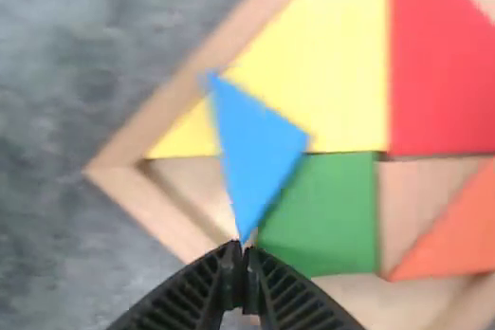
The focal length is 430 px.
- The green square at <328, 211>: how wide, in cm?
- 3.4cm.
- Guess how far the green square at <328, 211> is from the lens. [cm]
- 12.8cm.
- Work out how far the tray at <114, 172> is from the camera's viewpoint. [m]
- 0.123m.
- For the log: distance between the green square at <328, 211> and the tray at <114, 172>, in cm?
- 6.3cm.
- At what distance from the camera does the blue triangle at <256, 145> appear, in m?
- 0.124m.
